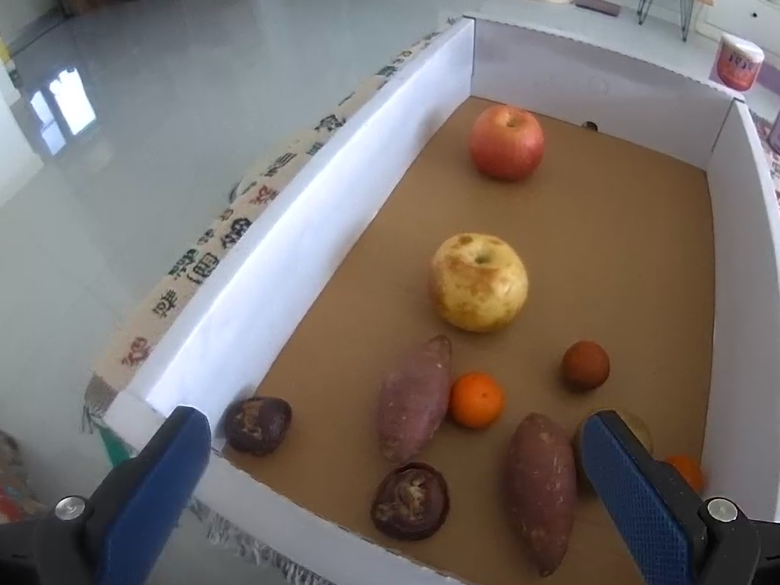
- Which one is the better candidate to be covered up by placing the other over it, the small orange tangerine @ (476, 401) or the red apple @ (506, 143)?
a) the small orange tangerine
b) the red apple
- a)
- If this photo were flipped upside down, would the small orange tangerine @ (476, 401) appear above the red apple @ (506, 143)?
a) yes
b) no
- a)
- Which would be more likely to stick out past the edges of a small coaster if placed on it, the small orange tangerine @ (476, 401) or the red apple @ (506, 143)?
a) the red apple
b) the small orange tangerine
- a)
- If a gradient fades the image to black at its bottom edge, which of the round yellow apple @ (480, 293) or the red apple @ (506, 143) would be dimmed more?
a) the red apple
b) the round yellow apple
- b)
